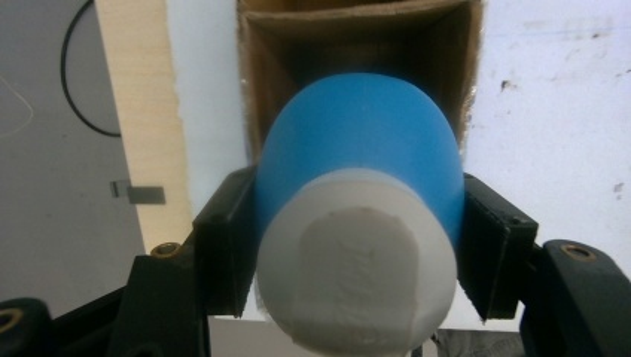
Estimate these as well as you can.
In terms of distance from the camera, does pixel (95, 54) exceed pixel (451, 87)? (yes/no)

yes

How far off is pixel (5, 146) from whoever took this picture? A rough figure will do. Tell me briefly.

It's roughly 1080 millimetres from the lens.

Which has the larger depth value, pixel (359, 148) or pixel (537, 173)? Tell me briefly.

Pixel (537, 173) is further.

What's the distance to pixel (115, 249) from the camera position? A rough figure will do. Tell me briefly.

1146 millimetres from the camera.

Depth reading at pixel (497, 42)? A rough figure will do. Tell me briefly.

It's roughly 271 millimetres from the lens.

